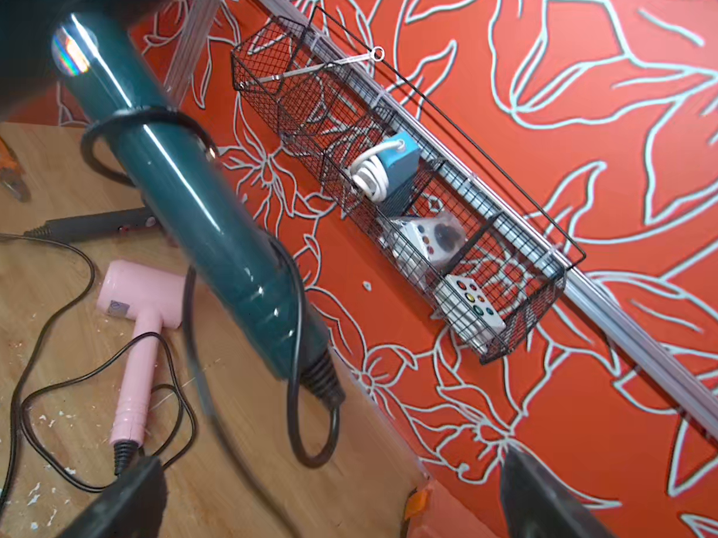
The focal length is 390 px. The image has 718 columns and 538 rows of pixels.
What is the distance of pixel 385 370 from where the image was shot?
29.73 inches

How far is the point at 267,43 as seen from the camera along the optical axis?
2.389 ft

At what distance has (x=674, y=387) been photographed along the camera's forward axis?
536 mm

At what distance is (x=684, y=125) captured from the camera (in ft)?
1.557

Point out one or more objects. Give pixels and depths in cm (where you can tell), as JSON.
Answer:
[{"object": "pink hair dryer", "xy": [139, 299], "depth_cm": 51.4}, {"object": "black cord", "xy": [148, 115]}, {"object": "rainbow sticker", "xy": [70, 54], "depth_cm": 14.2}]

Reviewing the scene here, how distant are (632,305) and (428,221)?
0.284m

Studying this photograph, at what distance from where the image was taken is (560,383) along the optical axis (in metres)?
0.616

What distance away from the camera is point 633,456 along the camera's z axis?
0.594m

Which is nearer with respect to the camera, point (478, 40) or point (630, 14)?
point (630, 14)

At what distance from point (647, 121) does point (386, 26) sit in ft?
1.255

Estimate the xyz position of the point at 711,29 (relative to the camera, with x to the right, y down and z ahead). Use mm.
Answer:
(382, -243, 443)

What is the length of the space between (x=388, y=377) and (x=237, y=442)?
313 mm

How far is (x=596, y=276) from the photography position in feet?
1.814

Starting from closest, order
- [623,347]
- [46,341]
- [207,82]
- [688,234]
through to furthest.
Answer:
[46,341]
[688,234]
[623,347]
[207,82]

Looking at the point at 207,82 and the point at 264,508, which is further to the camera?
the point at 207,82

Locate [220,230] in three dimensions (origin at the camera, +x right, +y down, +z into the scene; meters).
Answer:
(-0.055, -0.014, 0.152)

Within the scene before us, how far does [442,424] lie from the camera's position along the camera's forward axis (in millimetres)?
719

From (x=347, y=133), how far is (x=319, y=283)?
11.04 inches
